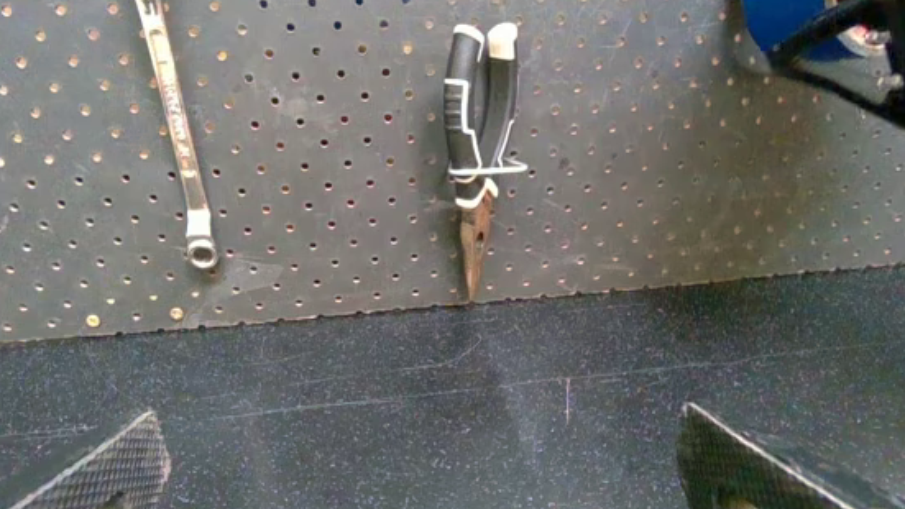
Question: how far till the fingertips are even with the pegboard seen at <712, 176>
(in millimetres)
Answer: 285 mm

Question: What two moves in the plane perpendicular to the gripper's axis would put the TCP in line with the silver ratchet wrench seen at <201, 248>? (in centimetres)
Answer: left by 14.2 cm, down by 7.6 cm

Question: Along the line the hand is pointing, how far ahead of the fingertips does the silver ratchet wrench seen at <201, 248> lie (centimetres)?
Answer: 21.2 cm

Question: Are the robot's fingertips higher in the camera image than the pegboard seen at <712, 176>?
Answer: no

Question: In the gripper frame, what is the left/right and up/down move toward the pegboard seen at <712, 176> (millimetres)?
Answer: right by 189 mm, down by 47 mm

